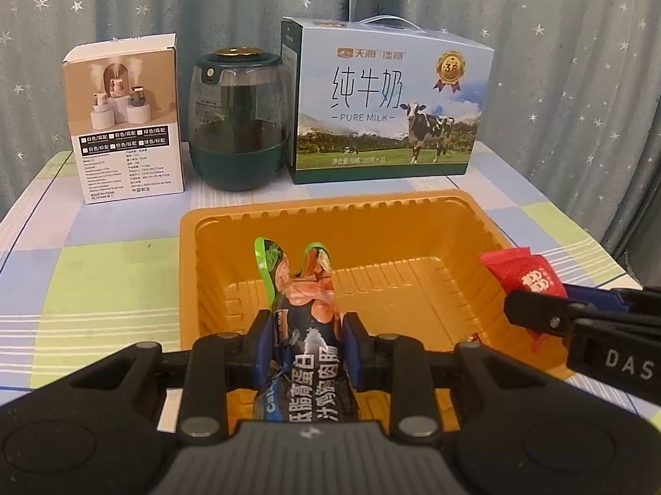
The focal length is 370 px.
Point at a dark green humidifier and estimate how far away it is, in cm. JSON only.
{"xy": [238, 90], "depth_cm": 37.7}
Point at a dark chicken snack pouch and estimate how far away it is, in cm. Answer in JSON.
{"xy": [307, 388], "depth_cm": 12.0}
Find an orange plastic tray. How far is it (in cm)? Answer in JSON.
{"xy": [409, 270], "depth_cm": 35.2}
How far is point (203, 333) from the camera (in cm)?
21.8
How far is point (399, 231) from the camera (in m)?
0.341
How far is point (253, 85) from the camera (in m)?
0.380
